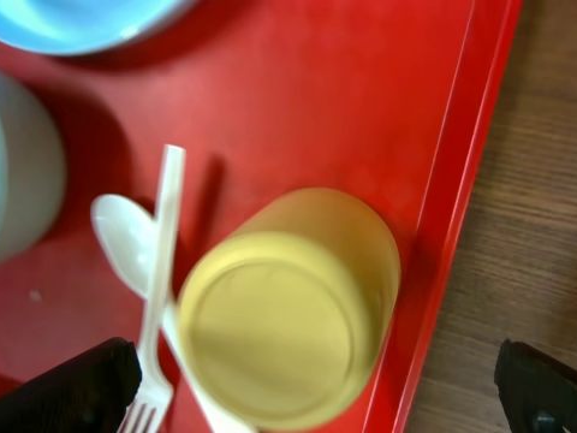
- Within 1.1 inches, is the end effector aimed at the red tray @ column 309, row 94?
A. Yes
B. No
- B
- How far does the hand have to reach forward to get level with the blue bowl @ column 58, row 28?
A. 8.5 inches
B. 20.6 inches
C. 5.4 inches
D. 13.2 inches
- C
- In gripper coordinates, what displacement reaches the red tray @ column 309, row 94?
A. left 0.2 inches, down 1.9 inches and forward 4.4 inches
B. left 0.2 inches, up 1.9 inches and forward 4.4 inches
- B
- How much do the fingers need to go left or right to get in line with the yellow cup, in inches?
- left 0.3 inches
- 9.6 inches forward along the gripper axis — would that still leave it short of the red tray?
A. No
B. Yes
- A
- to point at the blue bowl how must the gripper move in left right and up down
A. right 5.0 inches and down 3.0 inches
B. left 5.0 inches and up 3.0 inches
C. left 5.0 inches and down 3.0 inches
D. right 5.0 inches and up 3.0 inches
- B
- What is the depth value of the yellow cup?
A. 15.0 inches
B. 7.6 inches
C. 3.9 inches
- C
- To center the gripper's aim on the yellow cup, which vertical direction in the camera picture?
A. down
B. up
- B
